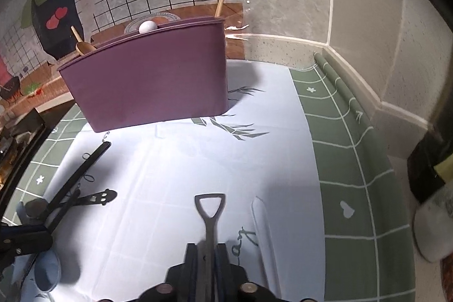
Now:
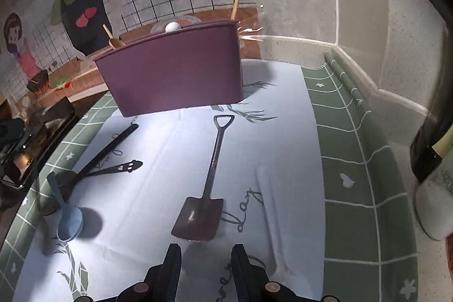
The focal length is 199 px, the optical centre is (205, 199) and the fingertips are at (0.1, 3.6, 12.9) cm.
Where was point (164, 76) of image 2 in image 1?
[137, 85]
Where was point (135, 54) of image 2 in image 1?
[104, 60]
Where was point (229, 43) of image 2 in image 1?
[213, 45]
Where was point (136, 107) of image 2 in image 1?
[107, 120]
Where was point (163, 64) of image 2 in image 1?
[136, 71]
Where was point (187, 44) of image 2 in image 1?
[163, 46]
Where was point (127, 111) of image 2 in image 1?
[97, 125]
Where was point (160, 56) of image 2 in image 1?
[133, 62]
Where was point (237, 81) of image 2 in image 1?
[222, 90]
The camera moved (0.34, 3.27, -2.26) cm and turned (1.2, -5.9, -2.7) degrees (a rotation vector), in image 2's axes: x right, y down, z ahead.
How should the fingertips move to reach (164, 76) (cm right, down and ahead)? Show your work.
Match in image 1: (137, 85)
Lens distortion: too large to triangulate
Estimated depth ≈ 20.2 cm
Right of the camera ≈ -5.0 cm
Down from the camera ≈ -14.8 cm
Offset = (right, down, depth) − fingertips = (-5.0, -14.8, 20.2) − (0.1, 3.6, 12.9) = (-5.1, -18.4, 7.3) cm
If I closed now, would that point be between the fingertips? no
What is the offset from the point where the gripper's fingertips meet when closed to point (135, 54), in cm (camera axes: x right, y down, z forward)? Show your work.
Match in image 1: (104, 60)
Lens distortion: too large to triangulate
Estimated depth ≈ 17.6 cm
Right of the camera ≈ -8.3 cm
Down from the camera ≈ -17.0 cm
Offset = (right, down, depth) − fingertips = (-8.3, -17.0, 17.6) − (0.1, 3.6, 12.9) = (-8.4, -20.6, 4.7) cm
If I closed now, would that point be between the fingertips? no
